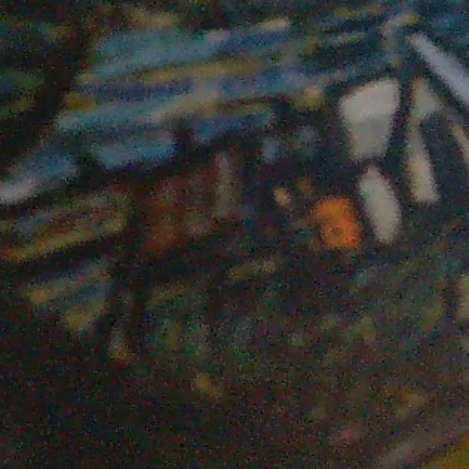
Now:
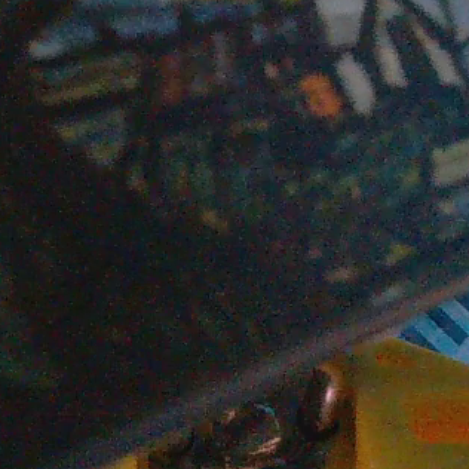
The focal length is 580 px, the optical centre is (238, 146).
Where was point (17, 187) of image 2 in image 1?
moved
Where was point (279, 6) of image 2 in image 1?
moved
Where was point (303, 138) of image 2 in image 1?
moved
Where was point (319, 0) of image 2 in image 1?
moved
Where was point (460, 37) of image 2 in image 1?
moved
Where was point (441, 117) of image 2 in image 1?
moved
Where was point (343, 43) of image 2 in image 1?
moved
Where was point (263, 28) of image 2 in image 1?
moved
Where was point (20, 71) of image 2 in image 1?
moved
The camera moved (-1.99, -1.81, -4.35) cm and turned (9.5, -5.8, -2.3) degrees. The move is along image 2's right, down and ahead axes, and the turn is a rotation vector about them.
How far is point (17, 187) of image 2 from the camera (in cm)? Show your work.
Same point in image 1: it moved, so can't triangulate
Depth ≈ 5.2 cm
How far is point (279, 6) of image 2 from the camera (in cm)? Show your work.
Same point in image 1: it moved, so can't triangulate
Depth ≈ 6.2 cm
